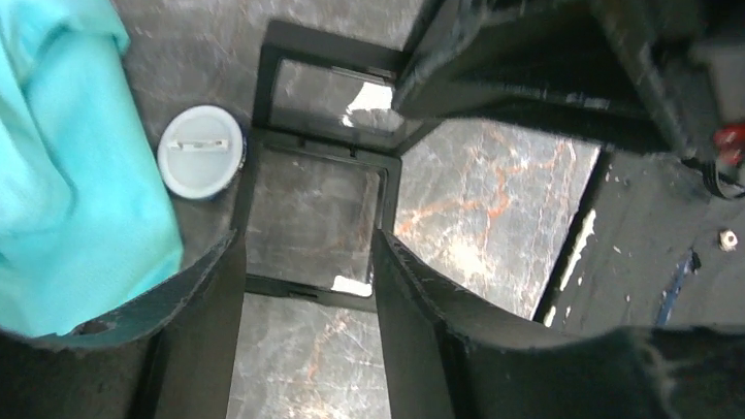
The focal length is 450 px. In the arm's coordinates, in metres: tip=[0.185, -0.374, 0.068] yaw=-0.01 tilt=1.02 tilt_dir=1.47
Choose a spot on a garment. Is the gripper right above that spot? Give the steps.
Garment: pixel (24, 225)
Spot straight below the gripper: (292, 243)
Error right in the image ≈ -0.102 m
Error up in the image ≈ 0.007 m
Image right, in the arm's axes = (cos(yaw), sin(yaw)) = (cos(-0.01), sin(-0.01)) = (1.000, -0.010)
Image up, in the arm's axes = (-sin(yaw), cos(yaw)) = (0.010, 1.000)
Move = error right × image right + error up × image up = -0.102 × (1.000, -0.010) + 0.007 × (0.010, 1.000) = (-0.102, 0.008) m
New position = tip + move = (0.185, -0.374) + (-0.102, 0.008) = (0.083, -0.366) m
Length of the move = √((-0.102)² + 0.008²) = 0.102 m
Lined up (within 0.02 m)? 0.102 ≥ 0.02, so no
